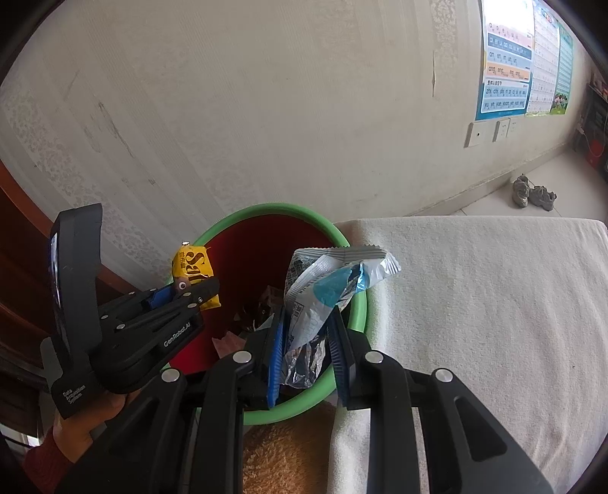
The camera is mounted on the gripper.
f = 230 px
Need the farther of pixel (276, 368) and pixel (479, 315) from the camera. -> pixel (479, 315)
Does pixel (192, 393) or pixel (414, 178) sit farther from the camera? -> pixel (414, 178)
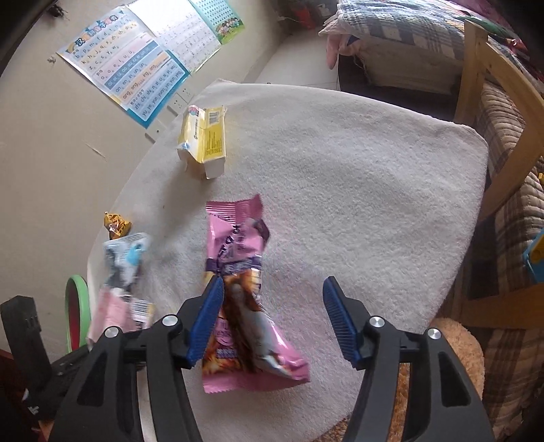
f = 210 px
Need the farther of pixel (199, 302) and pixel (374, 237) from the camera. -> pixel (374, 237)
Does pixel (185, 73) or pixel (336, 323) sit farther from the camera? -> pixel (185, 73)
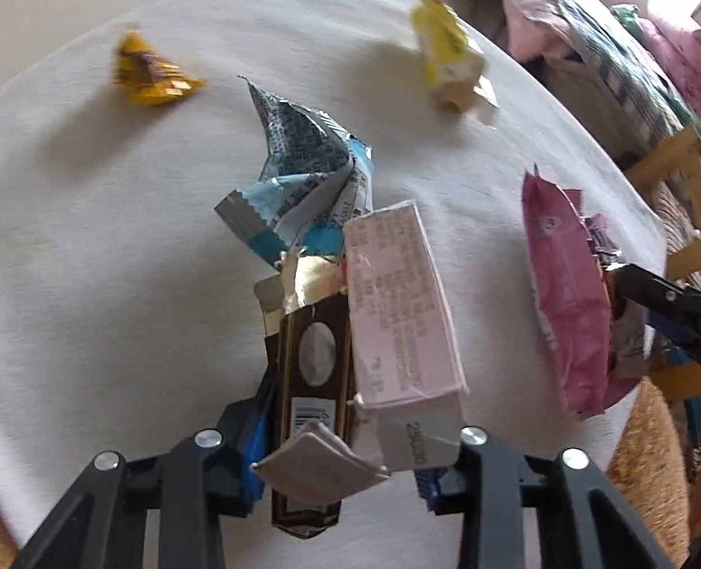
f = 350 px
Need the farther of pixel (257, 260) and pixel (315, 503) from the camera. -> pixel (257, 260)
